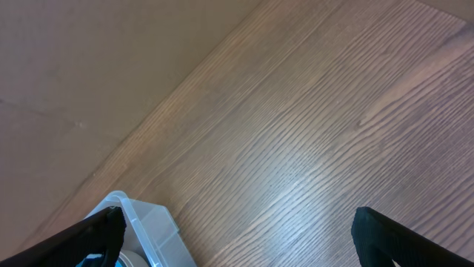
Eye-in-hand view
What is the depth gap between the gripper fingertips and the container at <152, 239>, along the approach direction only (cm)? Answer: 20.5 centimeters
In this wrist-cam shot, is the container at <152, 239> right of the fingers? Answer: no
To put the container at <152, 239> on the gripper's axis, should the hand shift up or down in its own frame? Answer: down
